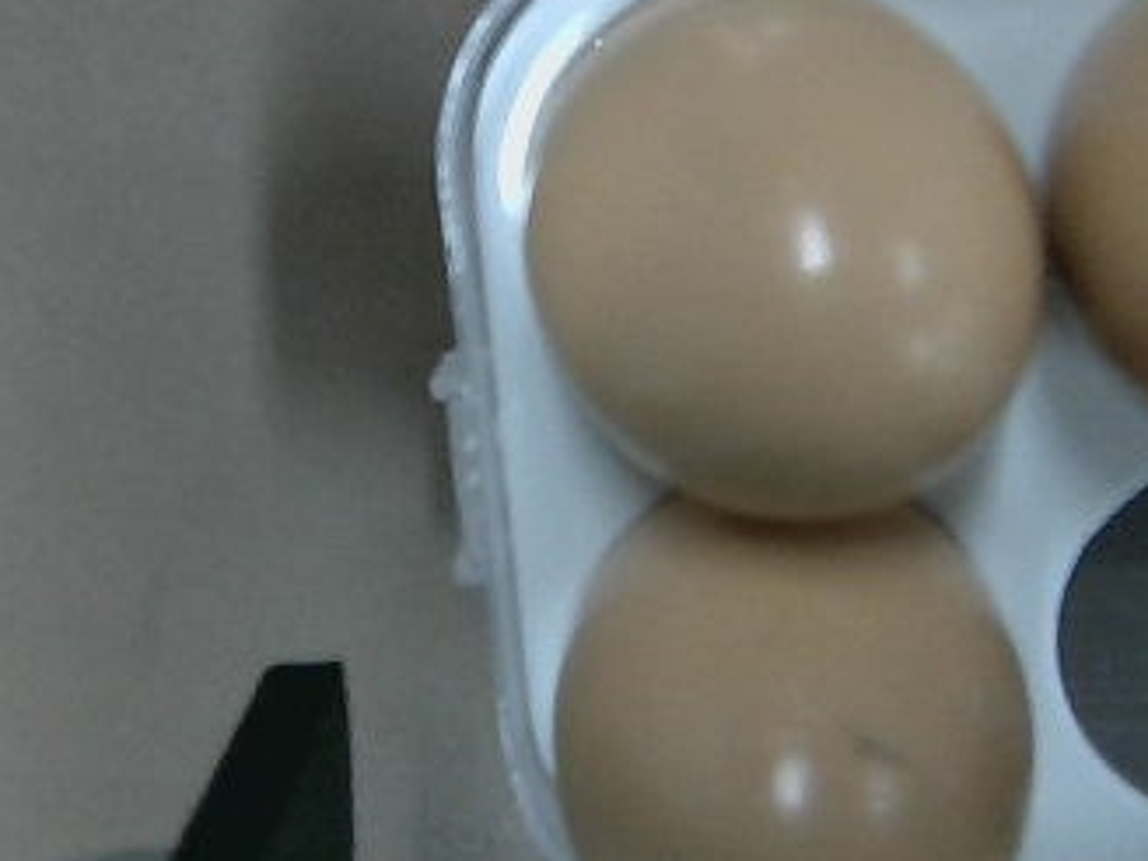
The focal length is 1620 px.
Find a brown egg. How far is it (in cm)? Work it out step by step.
Position in the image: (792, 708)
Endpoints: (559, 755), (1028, 770)
Apparent span = √((1028 - 559)² + (770 - 755)²) = 469 px
True span ≈ 3.9 cm
Distance from the camera = focal length · true span / apparent span = 1620 · 3.9 / 469 = 13.5 cm
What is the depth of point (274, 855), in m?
0.117
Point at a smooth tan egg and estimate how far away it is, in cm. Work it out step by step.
Position in the image: (785, 253)
Endpoints: (588, 53), (972, 436)
Apparent span = √((972 - 588)² + (436 - 53)²) = 542 px
True span ≈ 4.3 cm
Distance from the camera = focal length · true span / apparent span = 1620 · 4.3 / 542 = 12.9 cm
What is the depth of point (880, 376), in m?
0.118
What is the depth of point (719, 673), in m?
0.130
